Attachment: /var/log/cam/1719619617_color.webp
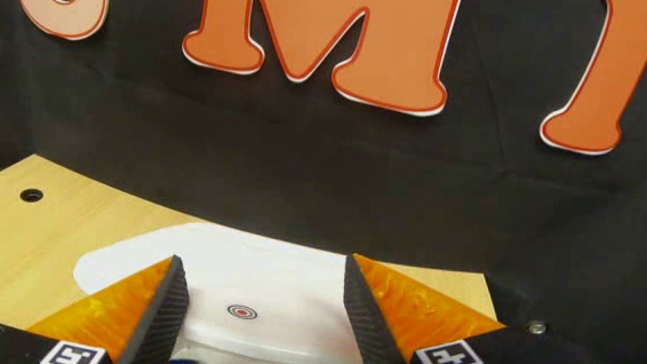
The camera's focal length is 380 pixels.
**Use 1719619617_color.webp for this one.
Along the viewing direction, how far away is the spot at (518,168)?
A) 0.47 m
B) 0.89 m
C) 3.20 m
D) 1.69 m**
A)

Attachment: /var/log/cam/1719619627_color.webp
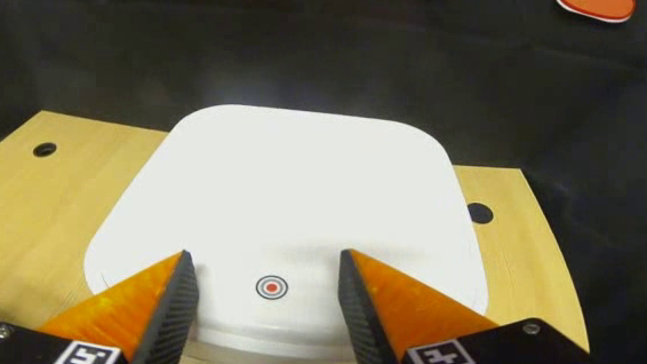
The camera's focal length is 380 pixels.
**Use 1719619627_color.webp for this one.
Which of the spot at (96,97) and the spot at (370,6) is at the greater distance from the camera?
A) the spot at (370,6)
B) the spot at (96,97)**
B)

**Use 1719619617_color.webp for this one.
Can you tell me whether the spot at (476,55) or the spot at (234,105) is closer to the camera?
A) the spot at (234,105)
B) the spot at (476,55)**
B)

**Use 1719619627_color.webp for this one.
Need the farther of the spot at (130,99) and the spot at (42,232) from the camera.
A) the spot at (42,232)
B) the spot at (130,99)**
B)

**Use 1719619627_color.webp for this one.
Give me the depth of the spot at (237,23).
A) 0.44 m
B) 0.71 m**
A)

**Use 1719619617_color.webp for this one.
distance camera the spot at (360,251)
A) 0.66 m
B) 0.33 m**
A)

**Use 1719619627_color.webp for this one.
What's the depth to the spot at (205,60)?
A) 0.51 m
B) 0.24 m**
A)

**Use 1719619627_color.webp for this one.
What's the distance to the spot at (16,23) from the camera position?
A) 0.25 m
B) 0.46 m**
B)

